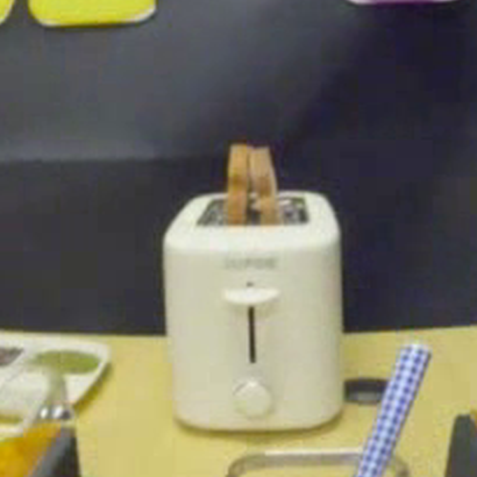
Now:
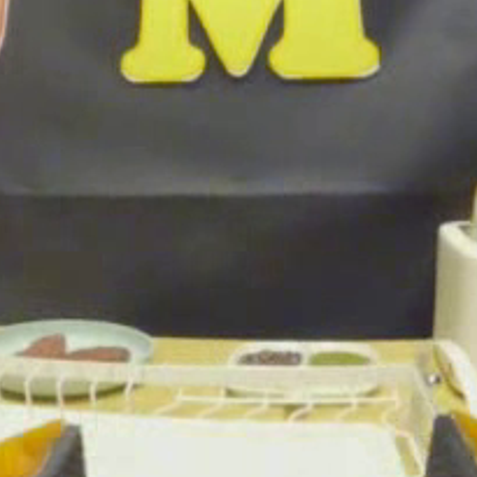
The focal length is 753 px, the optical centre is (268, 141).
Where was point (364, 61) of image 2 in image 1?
[137, 3]
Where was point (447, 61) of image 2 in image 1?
[239, 1]
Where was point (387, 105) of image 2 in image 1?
[167, 55]
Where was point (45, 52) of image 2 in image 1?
out of view
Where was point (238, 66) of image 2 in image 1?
out of view
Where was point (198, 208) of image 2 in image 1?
out of view
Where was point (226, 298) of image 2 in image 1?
out of view
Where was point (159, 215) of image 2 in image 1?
out of view
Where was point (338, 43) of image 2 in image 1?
out of view
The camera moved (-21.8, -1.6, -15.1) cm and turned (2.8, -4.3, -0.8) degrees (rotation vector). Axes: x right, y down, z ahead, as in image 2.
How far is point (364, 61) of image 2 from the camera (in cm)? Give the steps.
Match in image 1: (137, 3)
Lens distortion: too large to triangulate
Depth by eye ≈ 100.1 cm
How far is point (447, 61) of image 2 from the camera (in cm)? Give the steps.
Match in image 1: (239, 1)
Lens distortion: too large to triangulate
Depth by eye ≈ 99.8 cm
